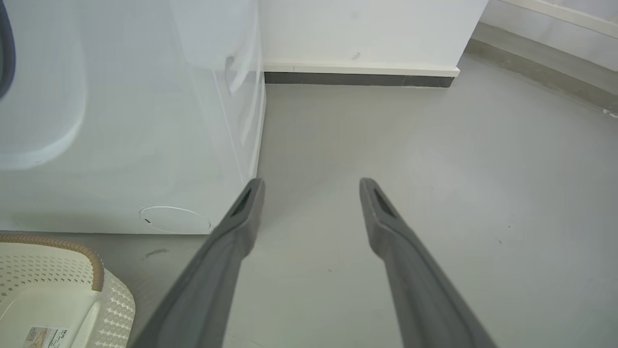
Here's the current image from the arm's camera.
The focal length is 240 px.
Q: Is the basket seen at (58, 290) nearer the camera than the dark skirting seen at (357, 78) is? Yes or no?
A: yes
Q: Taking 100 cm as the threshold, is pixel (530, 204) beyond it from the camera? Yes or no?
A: no
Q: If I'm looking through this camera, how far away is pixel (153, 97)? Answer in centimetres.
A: 22.3 cm
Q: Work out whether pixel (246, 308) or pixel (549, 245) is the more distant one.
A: pixel (549, 245)
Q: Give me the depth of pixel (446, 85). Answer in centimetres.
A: 87.2 cm
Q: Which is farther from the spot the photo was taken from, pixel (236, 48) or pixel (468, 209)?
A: pixel (468, 209)
